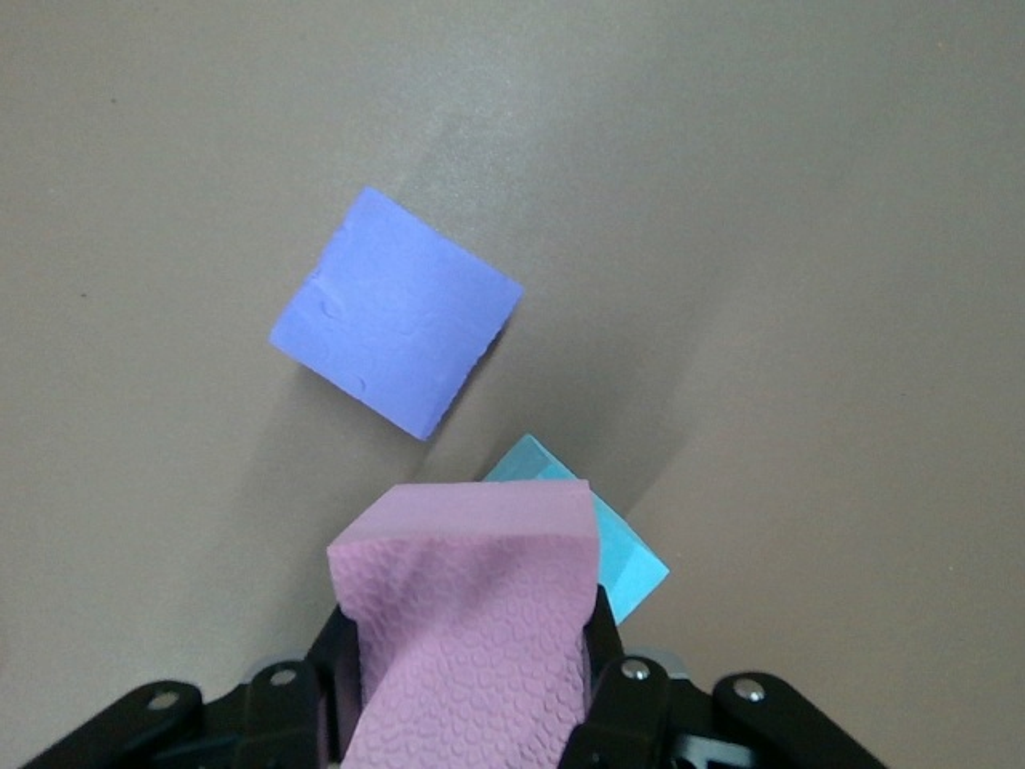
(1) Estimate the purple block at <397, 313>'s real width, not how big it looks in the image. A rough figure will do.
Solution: 58 millimetres.
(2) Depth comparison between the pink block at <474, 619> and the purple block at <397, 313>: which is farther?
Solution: The purple block.
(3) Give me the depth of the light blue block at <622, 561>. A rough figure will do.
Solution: 212 millimetres.
